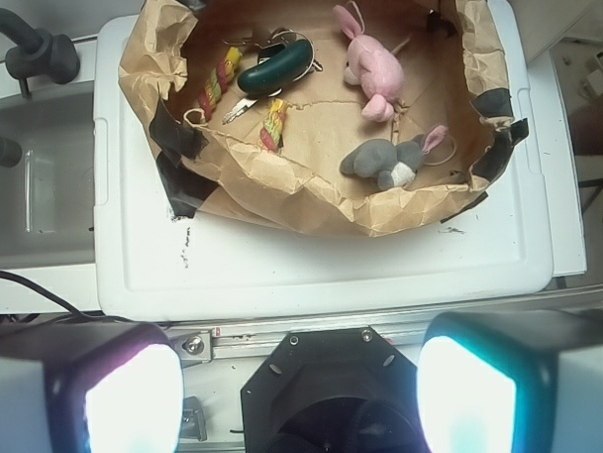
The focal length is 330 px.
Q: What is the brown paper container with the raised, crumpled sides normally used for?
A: It is normally used for holding or carrying things.
Q: distance from camera to the gray animal at column 384, row 163? Answer in a sentence.
A: I'd say 0.240 m.
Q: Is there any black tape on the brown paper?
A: Yes, there are pieces of black tape on the brown paper.
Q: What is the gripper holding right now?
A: The gripper doesn't appear to be holding anything.
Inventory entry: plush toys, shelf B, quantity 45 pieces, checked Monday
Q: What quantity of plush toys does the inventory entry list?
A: 45 pieces
Q: Tell me the distance from the viewpoint to point column 411, row 44. Tell me briefly.
A: About 0.270 m from the camera.
